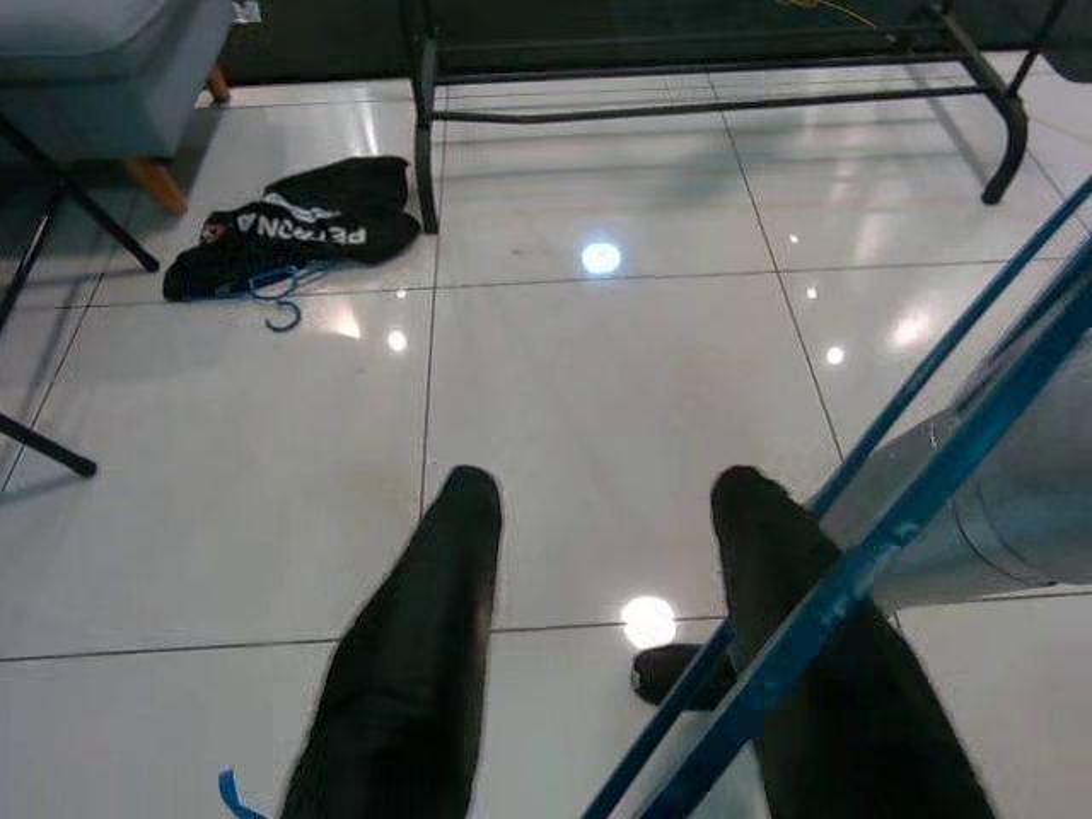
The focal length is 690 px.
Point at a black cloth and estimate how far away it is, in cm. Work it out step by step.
Pixel: (335, 212)
Opposite edges: (183, 250), (405, 201)
Apparent size = √((405 - 183)² + (250 - 201)²) = 227 px
True size ≈ 35.5 cm
Distance = focal length × true size / apparent size = 690 × 35.5 / 227 = 107.9 cm
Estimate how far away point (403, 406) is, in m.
0.95
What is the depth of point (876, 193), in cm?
126.0
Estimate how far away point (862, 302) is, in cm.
110.1
